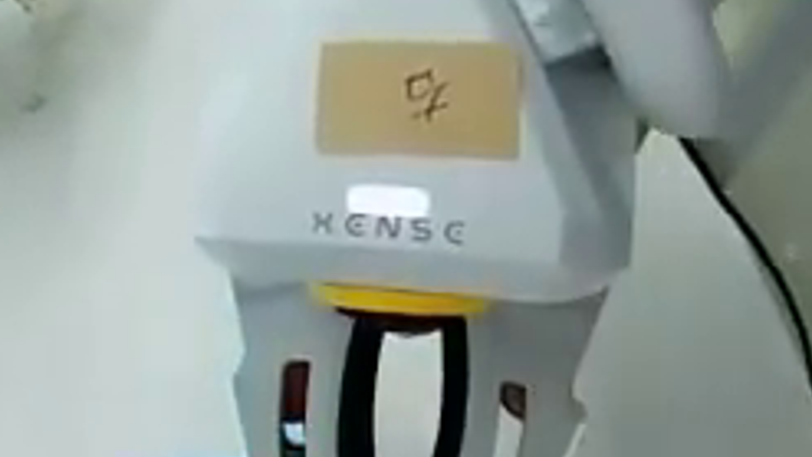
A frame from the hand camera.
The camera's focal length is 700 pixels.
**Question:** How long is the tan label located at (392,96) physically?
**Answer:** 2.5 cm

